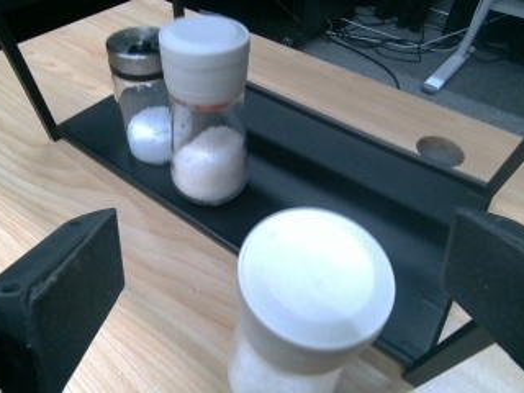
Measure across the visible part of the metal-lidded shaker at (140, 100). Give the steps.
Real span: about 10.8 cm
Opposite edges: (130, 26), (150, 163)
Span in pixels = sqrt((150 - 130)^2 + (163 - 26)^2) = 138 px
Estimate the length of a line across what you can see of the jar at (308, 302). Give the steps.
Real span: about 4.9 cm
Opposite edges: (239, 296), (392, 310)
Span in pixels = sqrt((392 - 239)^2 + (310 - 296)^2) = 154 px
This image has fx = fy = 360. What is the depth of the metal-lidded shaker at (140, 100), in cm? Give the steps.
Distance from the camera = focal length * real span / span in pixels = 360 * 10.8 / 138 = 28.2 cm
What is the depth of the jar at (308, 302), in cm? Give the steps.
Distance from the camera = focal length * real span / span in pixels = 360 * 4.9 / 154 = 11.5 cm
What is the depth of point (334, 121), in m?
0.369
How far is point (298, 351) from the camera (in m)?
0.112
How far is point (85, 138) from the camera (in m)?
0.338
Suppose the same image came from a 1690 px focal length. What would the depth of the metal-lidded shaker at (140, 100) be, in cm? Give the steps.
Distance from the camera = focal length * real span / span in pixels = 1690 * 10.8 / 138 = 132.3 cm
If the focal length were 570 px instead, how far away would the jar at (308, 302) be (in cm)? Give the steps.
Distance from the camera = focal length * real span / span in pixels = 570 * 4.9 / 154 = 18.1 cm
